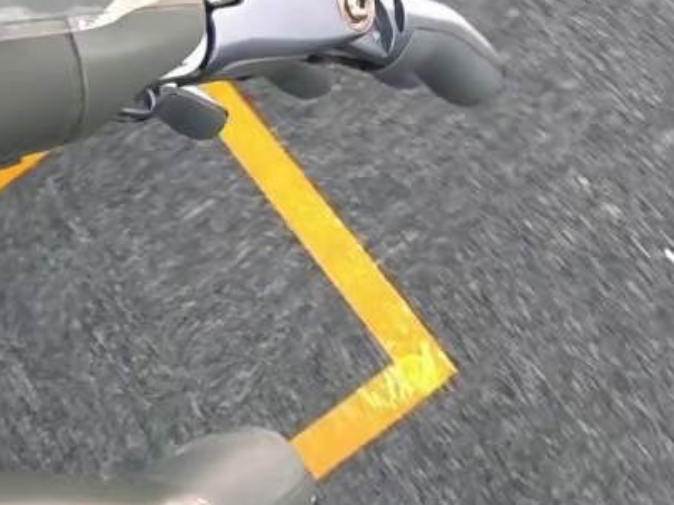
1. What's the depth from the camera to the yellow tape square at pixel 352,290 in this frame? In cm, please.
around 52.0 cm
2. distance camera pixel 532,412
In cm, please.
around 49.8 cm
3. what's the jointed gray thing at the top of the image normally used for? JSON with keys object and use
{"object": "robotic hand", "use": "grasping and manipulating objects"}
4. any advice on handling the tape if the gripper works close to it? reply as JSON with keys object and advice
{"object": "yellow-orange tape", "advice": "Keep the fingertips from dragging across it or catching its edges, so it doesn't peel up or shift."}
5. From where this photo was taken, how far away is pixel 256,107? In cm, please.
around 55.6 cm
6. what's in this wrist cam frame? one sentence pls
A gray robotic hand is held over a dark gray, speckled, carpet-like surface marked with yellow-orange tape that forms a corner.
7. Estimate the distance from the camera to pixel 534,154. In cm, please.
around 53.5 cm
